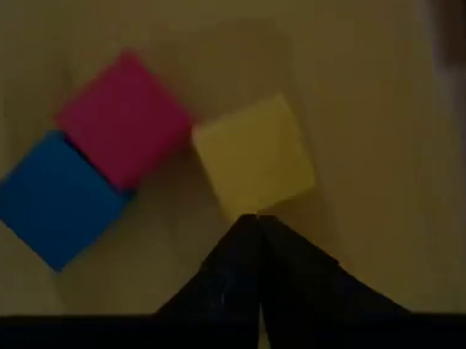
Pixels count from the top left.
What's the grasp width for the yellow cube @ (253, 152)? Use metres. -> 0.031 m or so.
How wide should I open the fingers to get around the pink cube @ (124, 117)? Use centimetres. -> I'd say 3.0 cm.
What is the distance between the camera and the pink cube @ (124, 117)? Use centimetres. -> Roughly 11.7 cm from the viewpoint.
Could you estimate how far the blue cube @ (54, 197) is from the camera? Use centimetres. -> 11.5 cm from the camera.
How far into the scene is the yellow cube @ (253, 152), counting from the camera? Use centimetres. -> About 11.8 cm from the camera.
